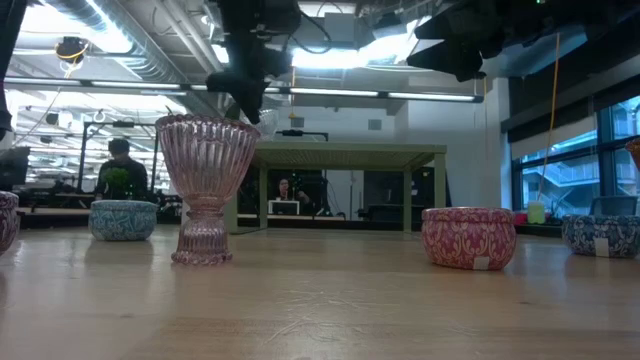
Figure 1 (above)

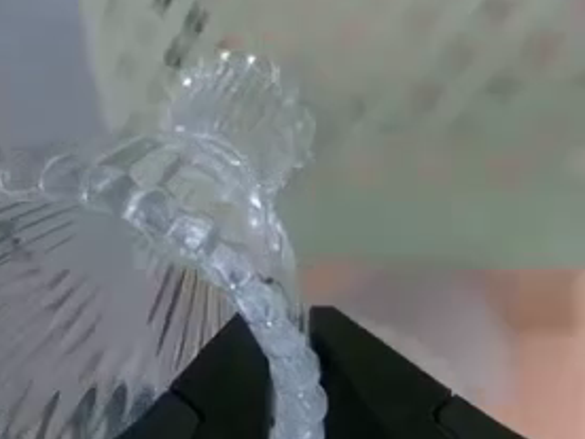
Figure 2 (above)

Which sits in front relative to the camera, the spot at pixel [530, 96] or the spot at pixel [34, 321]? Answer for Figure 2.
spot at pixel [34, 321]
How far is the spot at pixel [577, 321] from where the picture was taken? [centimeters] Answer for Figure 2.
29.0
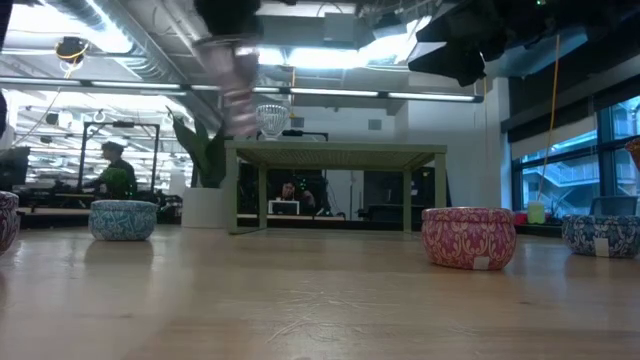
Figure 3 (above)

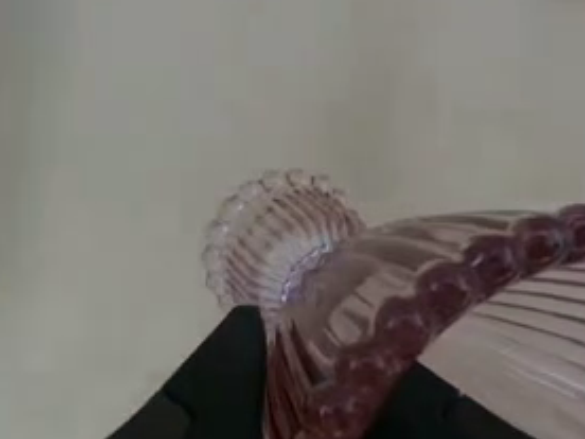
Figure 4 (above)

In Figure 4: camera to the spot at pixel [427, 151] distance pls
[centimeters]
27.9
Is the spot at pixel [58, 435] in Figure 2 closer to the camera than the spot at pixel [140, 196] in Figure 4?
Yes.
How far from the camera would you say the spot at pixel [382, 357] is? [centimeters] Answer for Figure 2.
8.5
